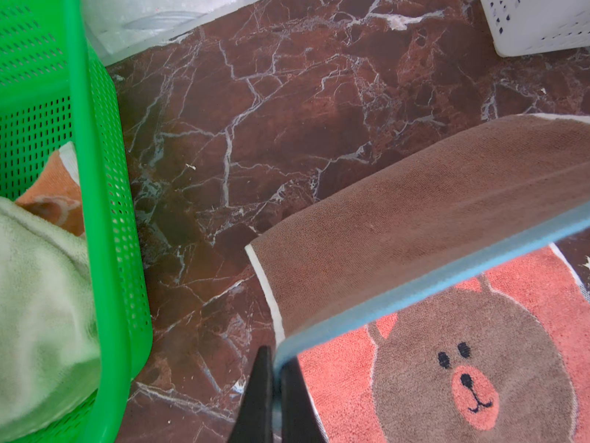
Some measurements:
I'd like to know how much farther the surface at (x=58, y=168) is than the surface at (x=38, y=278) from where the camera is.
I'd say 0.030 metres.

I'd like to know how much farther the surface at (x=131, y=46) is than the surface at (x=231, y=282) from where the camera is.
I'd say 0.057 metres.

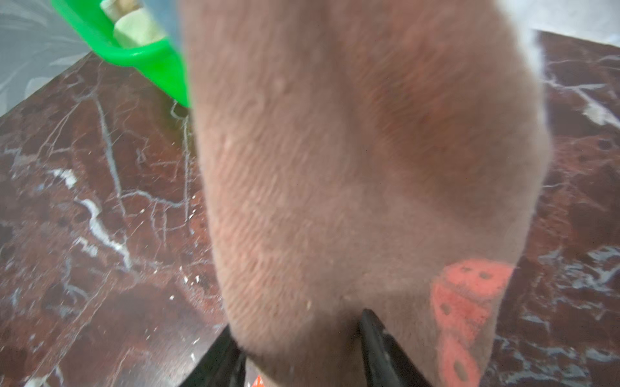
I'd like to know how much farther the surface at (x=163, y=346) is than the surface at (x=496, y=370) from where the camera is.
I'd say 0.034 metres.

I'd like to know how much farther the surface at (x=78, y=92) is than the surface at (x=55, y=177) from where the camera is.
I'd say 0.069 metres.

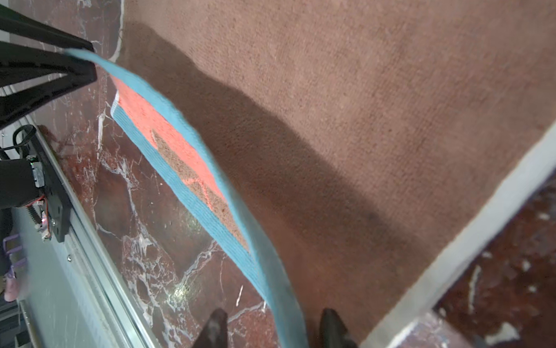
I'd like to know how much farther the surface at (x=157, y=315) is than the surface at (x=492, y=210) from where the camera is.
I'd say 0.155 metres.

